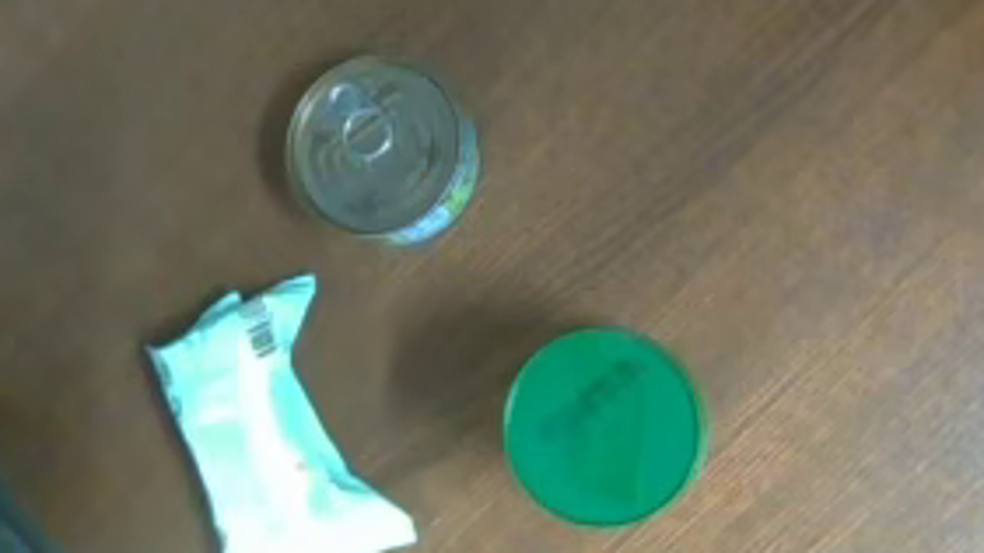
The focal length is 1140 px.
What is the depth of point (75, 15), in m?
0.549
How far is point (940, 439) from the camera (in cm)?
42.5
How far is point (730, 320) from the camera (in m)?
0.451
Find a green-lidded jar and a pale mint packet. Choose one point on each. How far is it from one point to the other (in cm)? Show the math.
Green-lidded jar: pixel (607, 421), depth: about 37.6 cm
Pale mint packet: pixel (302, 519), depth: about 45.2 cm
Gap across the image: about 12.2 cm
Depth gap = 45.2 - 37.6 = 7.6 cm
Straight-line distance = sqrt(gap across the image^2 + depth gap^2) = sqrt(12.2^2 + 7.6^2) = 14.4 cm
